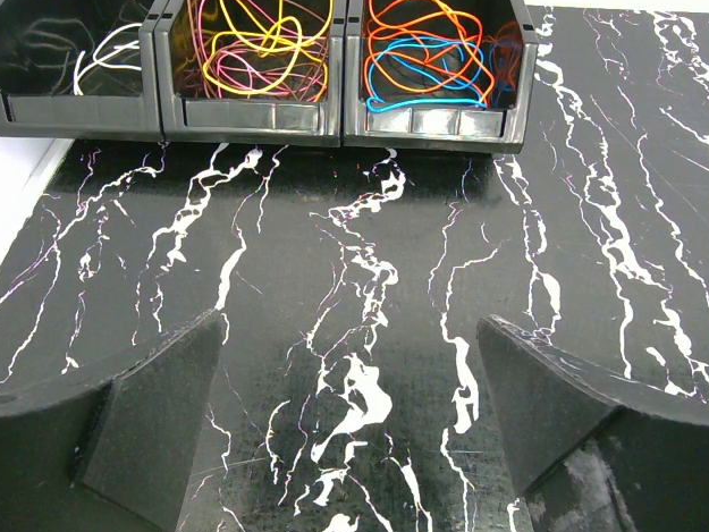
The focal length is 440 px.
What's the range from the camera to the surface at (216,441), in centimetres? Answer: Close to 22.0 centimetres.
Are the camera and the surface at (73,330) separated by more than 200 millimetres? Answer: yes
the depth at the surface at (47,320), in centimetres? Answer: I'd estimate 25.7 centimetres.
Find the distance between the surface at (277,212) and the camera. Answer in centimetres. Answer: 30.1 centimetres, roughly.
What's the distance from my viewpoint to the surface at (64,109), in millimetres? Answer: Roughly 299 millimetres from the viewpoint.
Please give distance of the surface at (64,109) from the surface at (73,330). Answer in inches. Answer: Looks like 6.1 inches.
